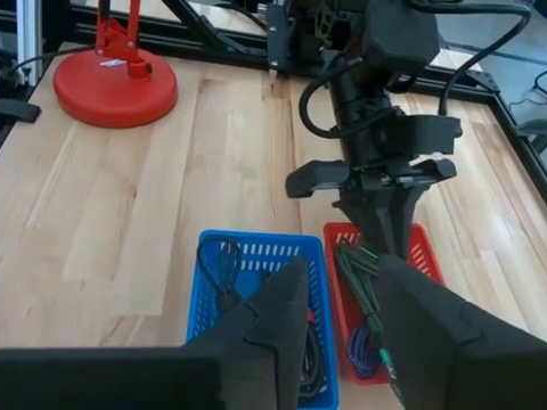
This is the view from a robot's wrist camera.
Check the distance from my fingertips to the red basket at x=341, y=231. Approximately 26.9 cm.
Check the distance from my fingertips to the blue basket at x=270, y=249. Approximately 25.4 cm.
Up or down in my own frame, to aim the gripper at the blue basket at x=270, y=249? Down.
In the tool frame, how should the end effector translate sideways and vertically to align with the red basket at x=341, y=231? Right: 2.0 cm; down: 10.0 cm.
